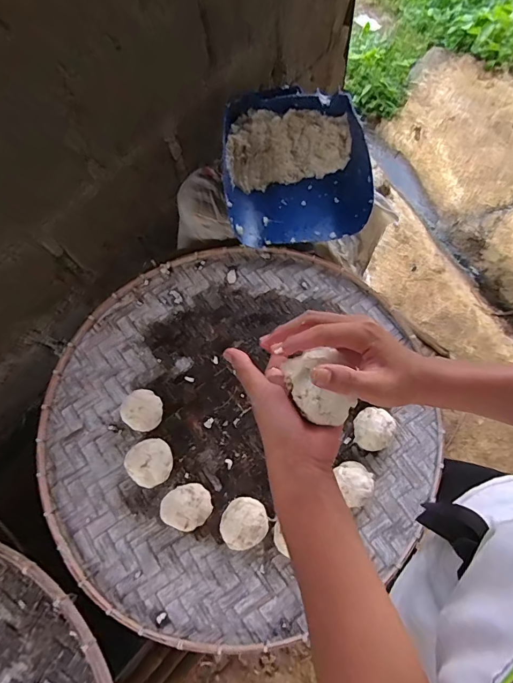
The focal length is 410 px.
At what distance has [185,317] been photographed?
825 mm

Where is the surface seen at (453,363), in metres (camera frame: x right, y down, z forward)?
(0.190, 0.022, 0.377)

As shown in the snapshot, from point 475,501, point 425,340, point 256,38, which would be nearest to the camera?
point 475,501

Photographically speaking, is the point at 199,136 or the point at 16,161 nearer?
the point at 16,161

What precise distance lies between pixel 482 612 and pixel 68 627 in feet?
2.041

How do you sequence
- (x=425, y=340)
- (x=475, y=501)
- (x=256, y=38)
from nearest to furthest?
1. (x=475, y=501)
2. (x=256, y=38)
3. (x=425, y=340)

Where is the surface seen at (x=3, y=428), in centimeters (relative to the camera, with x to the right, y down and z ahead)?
(-56.6, 20.0, 96.2)

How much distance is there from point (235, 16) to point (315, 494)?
855 millimetres

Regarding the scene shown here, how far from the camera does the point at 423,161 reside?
1.692 m

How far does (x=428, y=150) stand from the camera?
1.677 m

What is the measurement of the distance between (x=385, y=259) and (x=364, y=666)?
1393 millimetres

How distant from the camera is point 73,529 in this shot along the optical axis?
700 mm

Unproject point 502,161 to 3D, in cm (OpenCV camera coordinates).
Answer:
(97.7, -70.8, 156.9)

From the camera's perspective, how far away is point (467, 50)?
170.0cm

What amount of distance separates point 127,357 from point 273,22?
74.3cm

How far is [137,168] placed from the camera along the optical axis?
0.842m

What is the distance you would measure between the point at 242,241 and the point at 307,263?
0.143 meters

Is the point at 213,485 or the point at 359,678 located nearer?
the point at 359,678

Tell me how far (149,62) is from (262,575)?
86.7 cm

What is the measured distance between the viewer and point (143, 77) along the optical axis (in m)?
0.722

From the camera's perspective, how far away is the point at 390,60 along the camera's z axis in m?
1.736

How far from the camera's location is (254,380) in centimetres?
38.4

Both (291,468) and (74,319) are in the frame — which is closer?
(291,468)
